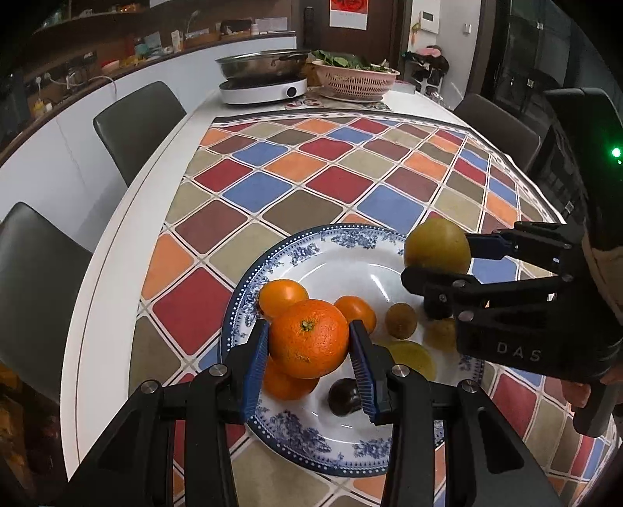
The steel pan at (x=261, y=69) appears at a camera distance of 435 millimetres.
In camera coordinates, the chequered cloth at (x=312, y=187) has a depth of 294 millimetres.
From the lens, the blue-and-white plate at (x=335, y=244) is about 225 millimetres away.
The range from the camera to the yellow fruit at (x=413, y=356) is 138 millimetres.
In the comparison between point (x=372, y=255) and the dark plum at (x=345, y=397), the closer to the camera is the dark plum at (x=345, y=397).
